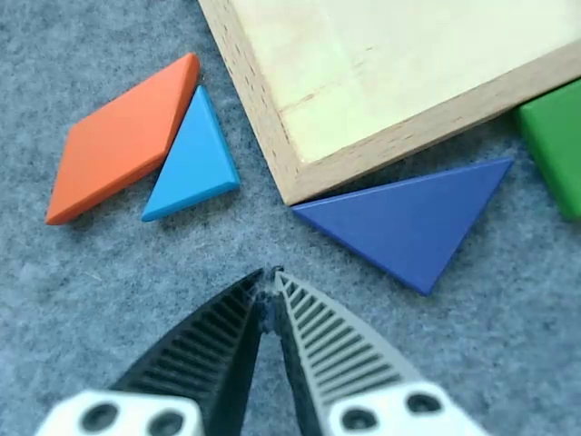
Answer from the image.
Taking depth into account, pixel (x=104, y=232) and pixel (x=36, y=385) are 0.060 meters apart.
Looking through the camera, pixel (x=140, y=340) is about 0.141 meters away.
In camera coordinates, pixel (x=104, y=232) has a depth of 0.145 meters.
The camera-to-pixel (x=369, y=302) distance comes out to 0.129 meters.
